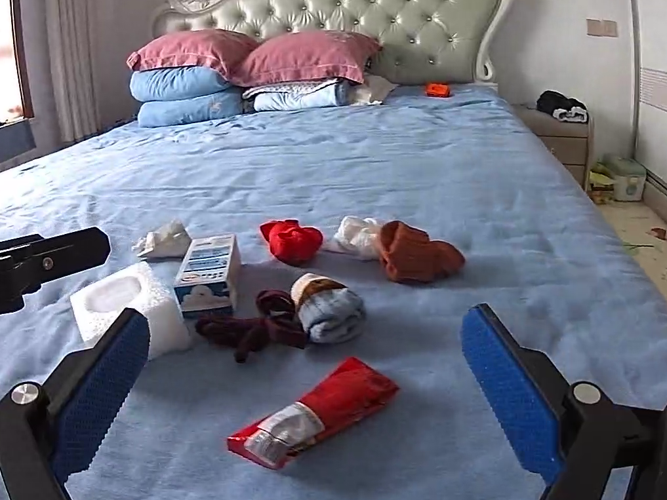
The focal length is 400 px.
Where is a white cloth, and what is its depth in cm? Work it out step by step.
Location: (357, 233)
Opposite edges: (349, 255), (355, 216)
Size in pixels = √((355 - 349)² + (255 - 216)²) = 39 px
True size ≈ 4.2 cm
Distance from the camera = focal length × true size / size in pixels = 400 × 4.2 / 39 = 43.1 cm
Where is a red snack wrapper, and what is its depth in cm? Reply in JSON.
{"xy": [353, 393], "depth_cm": 22.5}
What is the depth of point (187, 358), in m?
0.306
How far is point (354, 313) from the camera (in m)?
0.304
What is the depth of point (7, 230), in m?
0.661
